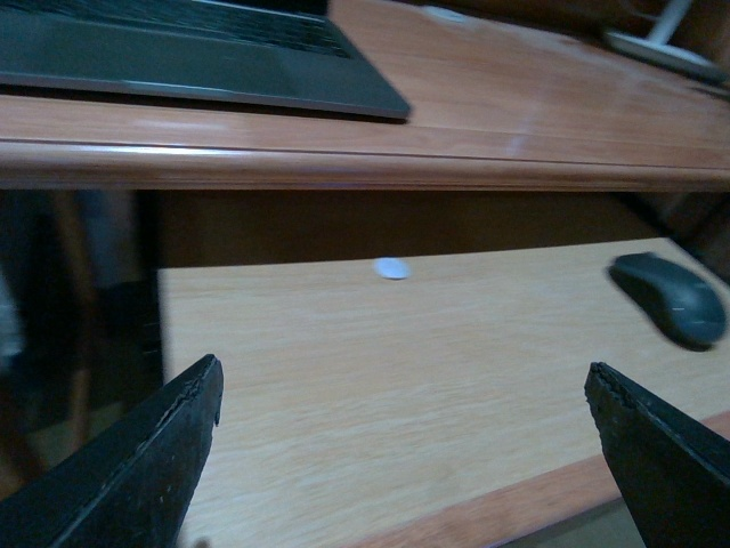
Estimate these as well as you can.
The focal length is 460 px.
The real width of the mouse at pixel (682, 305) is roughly 4.8 cm.
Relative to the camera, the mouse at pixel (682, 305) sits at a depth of 34.7 cm.
